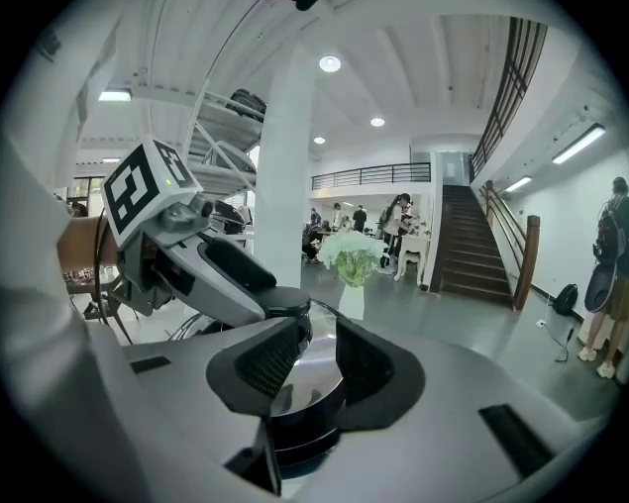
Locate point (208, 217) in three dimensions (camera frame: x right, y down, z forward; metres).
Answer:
(-0.118, -0.037, 0.144)

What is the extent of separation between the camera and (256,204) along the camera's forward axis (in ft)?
2.921

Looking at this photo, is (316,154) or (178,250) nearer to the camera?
(178,250)

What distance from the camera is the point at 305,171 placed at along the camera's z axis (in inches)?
36.43

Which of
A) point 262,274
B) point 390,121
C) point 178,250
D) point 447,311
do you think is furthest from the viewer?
point 390,121

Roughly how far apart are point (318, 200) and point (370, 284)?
6.404m

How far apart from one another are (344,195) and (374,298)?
6111mm

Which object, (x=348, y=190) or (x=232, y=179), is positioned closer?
(x=232, y=179)

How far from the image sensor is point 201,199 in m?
0.125

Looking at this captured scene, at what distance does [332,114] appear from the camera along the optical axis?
196.91 inches

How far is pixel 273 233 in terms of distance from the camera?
877mm

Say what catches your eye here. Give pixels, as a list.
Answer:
- shiny lid [312, 373]

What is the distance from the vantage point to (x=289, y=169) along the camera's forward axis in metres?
0.851

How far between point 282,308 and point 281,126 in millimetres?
1048

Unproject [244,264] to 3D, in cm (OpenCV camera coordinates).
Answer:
(-8.8, 1.7, 17.7)

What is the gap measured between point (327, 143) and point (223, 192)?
24.878 feet

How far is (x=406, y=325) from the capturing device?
1.300 metres

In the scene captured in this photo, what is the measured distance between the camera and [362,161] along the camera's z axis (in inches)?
247.09
